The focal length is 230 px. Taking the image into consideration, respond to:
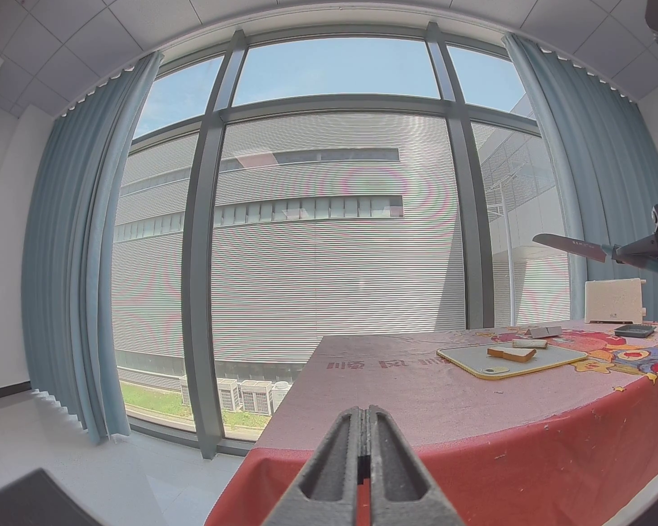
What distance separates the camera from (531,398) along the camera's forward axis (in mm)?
178

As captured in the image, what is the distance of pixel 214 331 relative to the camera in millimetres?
1277

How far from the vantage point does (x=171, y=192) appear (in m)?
1.372

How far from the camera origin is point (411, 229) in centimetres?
122.7

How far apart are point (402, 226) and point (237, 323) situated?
1.062 m

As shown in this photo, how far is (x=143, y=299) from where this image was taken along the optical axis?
131.9 cm

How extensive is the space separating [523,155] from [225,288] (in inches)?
81.62

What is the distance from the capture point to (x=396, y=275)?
1.204 meters

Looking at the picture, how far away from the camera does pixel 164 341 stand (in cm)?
126.9

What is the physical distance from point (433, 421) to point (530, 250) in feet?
4.828

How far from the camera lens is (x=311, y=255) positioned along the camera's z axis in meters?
1.266

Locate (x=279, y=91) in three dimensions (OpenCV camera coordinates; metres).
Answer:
(-0.360, -1.179, 1.430)

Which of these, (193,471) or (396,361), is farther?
(193,471)

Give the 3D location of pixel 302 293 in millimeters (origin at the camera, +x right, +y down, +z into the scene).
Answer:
(-142, 160, 1246)

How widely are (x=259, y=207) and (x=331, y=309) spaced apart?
71.3 cm

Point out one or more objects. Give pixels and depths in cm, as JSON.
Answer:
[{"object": "grey block", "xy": [543, 331], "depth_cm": 44.1}]

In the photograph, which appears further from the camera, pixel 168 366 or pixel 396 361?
pixel 168 366

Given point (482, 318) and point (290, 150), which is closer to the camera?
point (482, 318)
